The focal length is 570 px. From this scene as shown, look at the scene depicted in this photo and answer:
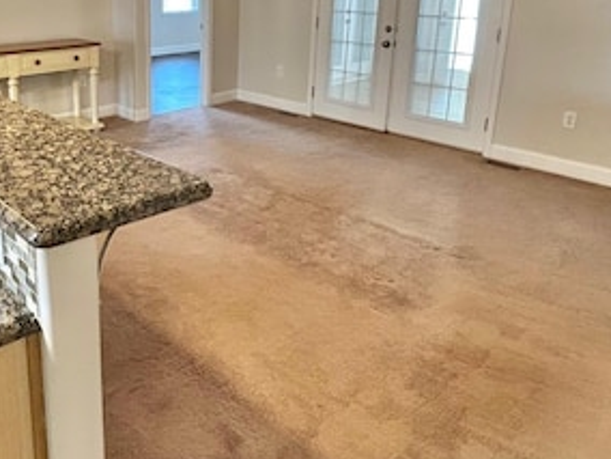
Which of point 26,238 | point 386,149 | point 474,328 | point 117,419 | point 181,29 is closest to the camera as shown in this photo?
point 26,238

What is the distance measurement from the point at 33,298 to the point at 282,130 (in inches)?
176

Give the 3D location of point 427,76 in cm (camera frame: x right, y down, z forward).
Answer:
(99, -134, 501)

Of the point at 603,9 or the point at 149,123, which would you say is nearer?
the point at 603,9

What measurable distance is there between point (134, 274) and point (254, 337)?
744 millimetres

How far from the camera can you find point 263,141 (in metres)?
4.96

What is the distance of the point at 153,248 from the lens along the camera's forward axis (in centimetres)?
308

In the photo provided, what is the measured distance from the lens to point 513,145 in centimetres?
477

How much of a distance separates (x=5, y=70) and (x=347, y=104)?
3.17 m

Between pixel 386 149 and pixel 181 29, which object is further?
pixel 181 29

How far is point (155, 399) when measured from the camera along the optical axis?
2.09 metres

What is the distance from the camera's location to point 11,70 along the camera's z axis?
410 centimetres

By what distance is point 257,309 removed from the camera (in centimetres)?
266

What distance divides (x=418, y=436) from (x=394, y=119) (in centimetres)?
363

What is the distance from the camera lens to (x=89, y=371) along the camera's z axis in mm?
1065

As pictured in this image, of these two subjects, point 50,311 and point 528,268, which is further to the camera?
point 528,268

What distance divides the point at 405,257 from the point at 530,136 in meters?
2.01

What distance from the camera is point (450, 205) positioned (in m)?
3.95

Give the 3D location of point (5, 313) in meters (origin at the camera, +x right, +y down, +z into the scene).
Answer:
(-0.54, 0.15, 0.97)

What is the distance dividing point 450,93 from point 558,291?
2315 mm

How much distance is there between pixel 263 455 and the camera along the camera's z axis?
1.97m

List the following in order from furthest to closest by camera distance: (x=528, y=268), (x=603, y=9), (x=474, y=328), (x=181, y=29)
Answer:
(x=181, y=29) > (x=603, y=9) > (x=528, y=268) > (x=474, y=328)

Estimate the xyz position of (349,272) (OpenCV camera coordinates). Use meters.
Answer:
(0.18, 0.18, 3.04)
